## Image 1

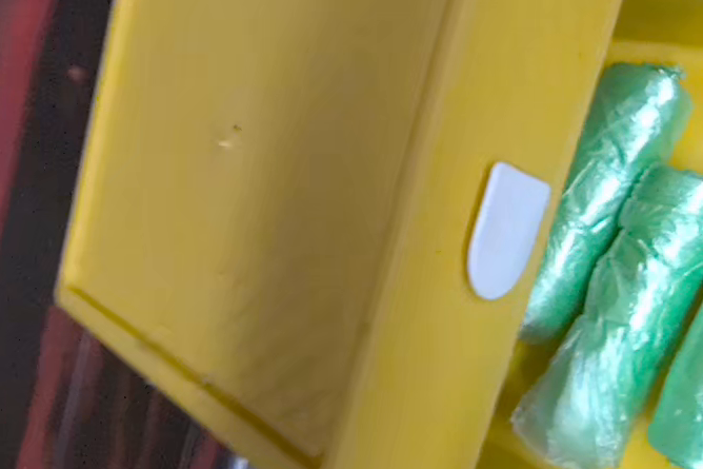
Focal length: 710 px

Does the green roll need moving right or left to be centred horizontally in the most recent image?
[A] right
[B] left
[B]
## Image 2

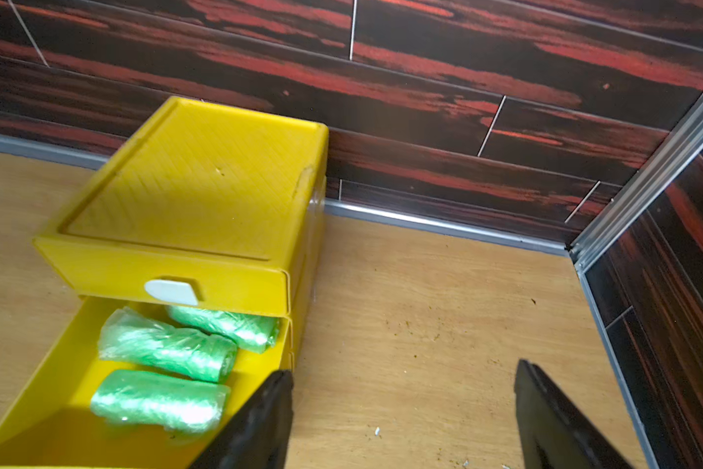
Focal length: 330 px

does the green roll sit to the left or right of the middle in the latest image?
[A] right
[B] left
[B]
